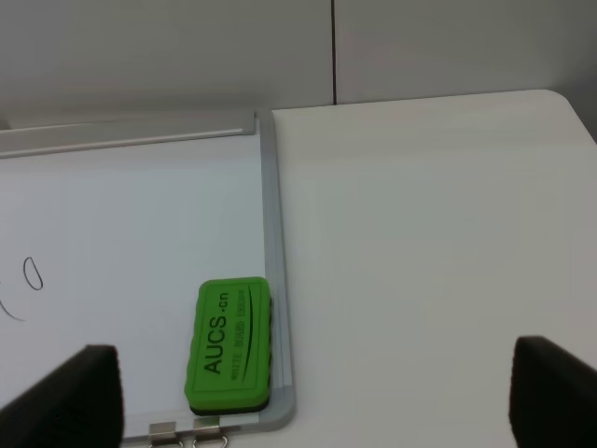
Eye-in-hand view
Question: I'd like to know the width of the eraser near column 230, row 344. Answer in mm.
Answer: ~59 millimetres.

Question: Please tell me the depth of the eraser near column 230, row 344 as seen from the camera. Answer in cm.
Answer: ~42 centimetres.

